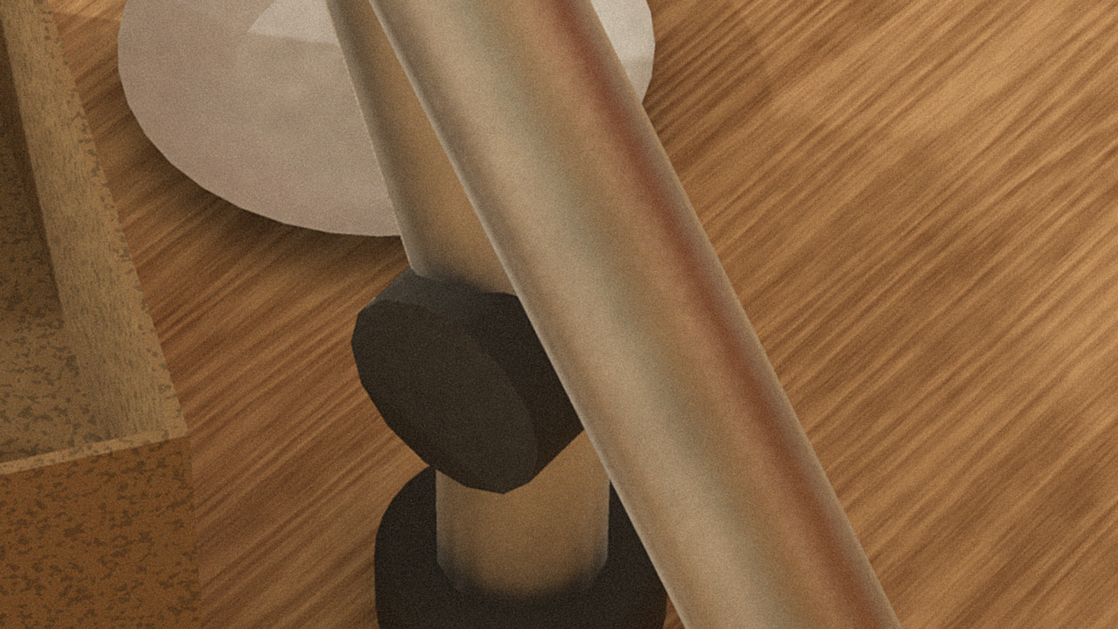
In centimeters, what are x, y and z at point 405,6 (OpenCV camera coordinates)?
(-4.8, -9.6, 150.6)

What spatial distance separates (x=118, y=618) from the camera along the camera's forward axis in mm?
1655

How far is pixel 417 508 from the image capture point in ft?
5.752

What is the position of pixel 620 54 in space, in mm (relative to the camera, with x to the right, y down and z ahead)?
(25, -104, 1940)

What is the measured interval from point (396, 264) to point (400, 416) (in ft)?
0.768

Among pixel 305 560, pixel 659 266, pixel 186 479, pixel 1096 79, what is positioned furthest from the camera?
pixel 1096 79

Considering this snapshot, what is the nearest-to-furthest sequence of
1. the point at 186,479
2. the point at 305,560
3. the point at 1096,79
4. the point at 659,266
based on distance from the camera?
the point at 659,266, the point at 186,479, the point at 305,560, the point at 1096,79

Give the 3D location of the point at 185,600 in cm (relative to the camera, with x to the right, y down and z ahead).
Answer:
(-12.8, 9.8, 165.8)

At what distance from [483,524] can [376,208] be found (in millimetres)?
231

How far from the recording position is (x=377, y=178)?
1909 millimetres

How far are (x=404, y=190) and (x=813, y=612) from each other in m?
0.200

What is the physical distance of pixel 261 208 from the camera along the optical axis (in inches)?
73.76

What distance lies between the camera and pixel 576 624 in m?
1.718

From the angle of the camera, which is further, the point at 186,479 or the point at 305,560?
the point at 305,560

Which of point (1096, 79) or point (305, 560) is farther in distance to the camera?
point (1096, 79)

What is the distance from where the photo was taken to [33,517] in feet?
5.263

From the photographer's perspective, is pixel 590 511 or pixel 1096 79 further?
pixel 1096 79

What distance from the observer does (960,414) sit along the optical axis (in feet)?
6.017

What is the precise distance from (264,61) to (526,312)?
1.435 ft

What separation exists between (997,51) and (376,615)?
0.387m

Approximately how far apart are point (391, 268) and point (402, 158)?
300 millimetres

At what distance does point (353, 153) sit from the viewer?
1918mm

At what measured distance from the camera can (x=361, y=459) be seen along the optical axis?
1815 mm
